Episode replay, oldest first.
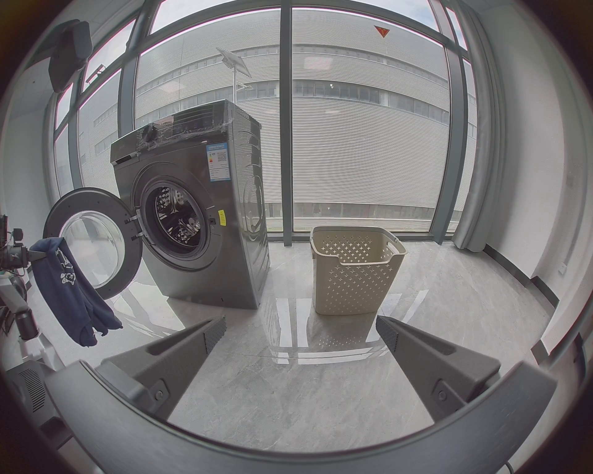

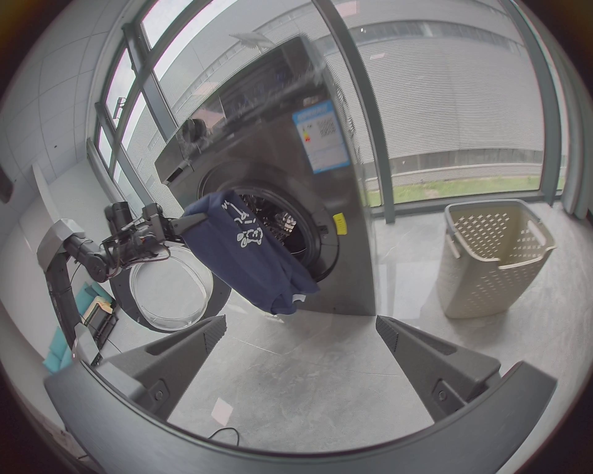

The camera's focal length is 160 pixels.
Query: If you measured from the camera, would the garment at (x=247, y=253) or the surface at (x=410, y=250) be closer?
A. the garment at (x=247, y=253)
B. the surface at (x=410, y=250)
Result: A.
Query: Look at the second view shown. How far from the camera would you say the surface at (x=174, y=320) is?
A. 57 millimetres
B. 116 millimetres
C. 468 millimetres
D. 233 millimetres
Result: C.
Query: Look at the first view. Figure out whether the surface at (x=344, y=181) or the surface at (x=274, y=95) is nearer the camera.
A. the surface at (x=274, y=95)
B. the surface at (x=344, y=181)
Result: A.
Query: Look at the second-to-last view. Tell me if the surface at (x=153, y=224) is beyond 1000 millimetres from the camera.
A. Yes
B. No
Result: B.
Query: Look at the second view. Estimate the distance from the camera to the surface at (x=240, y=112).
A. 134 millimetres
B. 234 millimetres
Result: B.
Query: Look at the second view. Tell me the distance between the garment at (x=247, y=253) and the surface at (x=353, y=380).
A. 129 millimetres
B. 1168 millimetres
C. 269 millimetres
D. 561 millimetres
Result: D.
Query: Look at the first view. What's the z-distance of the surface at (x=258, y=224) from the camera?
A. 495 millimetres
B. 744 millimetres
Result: B.
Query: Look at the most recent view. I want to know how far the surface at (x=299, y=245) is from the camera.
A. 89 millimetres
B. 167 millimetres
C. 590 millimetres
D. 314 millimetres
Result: C.
